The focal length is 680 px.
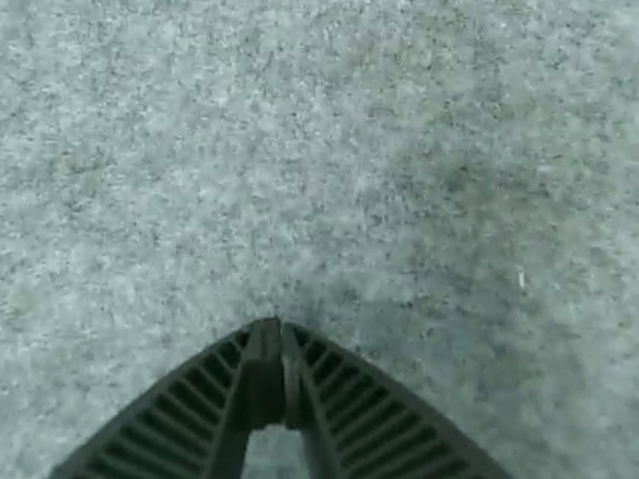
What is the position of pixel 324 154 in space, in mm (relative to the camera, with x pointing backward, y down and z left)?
(-170, -21, -1)

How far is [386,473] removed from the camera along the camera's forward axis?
0.292 feet

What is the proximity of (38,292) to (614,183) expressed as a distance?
0.143 m

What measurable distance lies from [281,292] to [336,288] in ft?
0.044

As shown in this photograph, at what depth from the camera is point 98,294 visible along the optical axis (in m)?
0.157

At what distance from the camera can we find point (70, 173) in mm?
164

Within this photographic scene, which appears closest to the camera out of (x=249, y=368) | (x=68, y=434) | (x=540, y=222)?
(x=249, y=368)

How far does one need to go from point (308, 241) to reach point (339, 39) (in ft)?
0.183

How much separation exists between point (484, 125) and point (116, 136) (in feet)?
0.305

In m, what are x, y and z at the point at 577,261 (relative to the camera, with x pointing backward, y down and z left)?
(-0.167, 0.005, -0.063)

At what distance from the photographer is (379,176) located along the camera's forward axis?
16.9cm

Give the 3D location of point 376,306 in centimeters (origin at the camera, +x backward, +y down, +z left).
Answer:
(-16.1, 1.6, -1.3)

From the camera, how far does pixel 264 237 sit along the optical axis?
0.536 ft

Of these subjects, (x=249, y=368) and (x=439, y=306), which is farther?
(x=439, y=306)

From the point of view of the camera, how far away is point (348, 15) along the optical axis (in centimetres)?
18.0

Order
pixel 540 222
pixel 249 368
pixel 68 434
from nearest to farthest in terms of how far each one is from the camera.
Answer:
pixel 249 368, pixel 68 434, pixel 540 222

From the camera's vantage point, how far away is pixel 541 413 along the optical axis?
158 mm

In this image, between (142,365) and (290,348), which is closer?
(290,348)

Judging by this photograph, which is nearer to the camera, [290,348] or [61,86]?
[290,348]

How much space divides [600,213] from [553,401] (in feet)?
0.159

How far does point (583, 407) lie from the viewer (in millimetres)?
159

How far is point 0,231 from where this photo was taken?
15.9 centimetres

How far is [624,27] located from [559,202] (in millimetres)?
56
